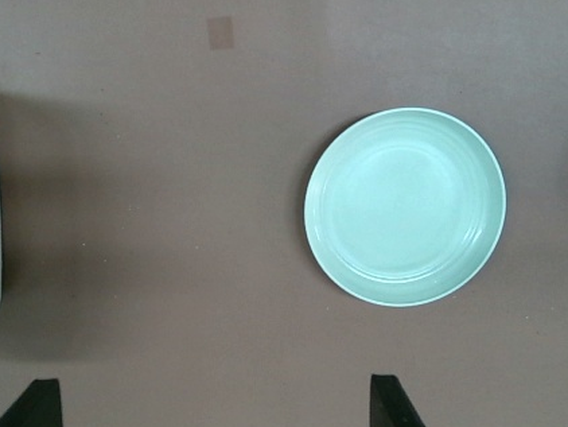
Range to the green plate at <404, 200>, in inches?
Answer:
20.6 inches
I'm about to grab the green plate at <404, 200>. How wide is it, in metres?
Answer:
0.197 metres
